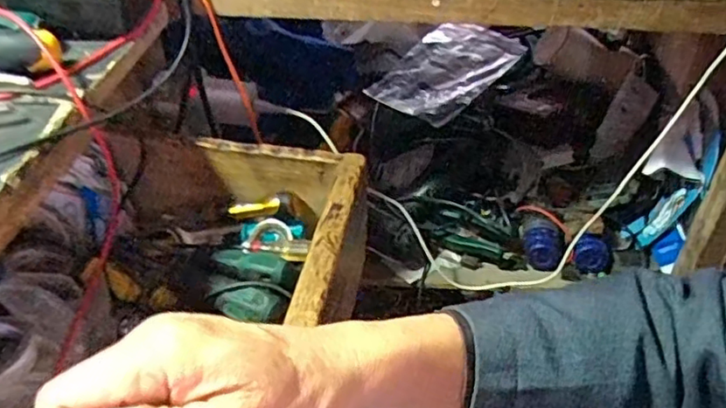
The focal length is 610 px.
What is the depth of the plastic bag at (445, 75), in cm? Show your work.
Opposite edges: (365, 93), (526, 48)
Real size ≈ 24.7 cm
Size in the image = √((526 - 365)² + (93 - 48)²) = 167 px
Depth = focal length × real size / size in the image = 610 × 24.7 / 167 = 90.2 cm
